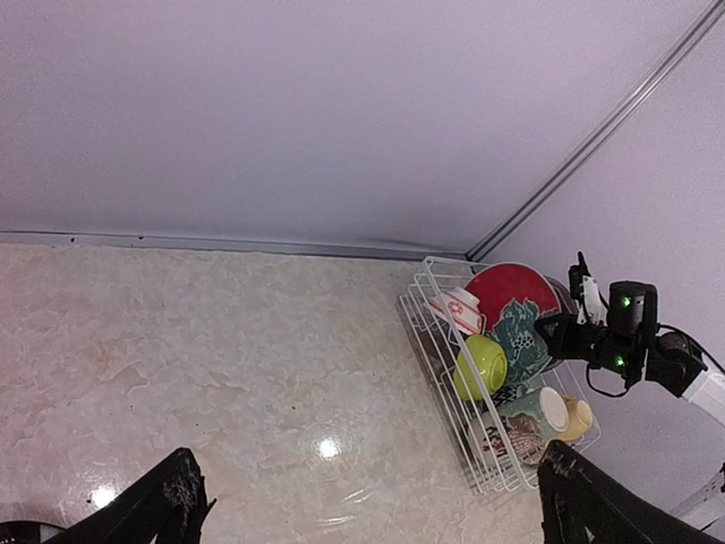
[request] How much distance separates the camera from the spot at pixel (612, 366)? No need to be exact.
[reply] 47 cm
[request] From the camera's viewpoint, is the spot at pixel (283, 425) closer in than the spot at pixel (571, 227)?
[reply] yes
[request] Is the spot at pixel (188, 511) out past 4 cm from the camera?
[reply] yes
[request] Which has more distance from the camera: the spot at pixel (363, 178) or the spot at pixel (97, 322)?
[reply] the spot at pixel (363, 178)
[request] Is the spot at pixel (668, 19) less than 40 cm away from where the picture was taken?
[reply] no
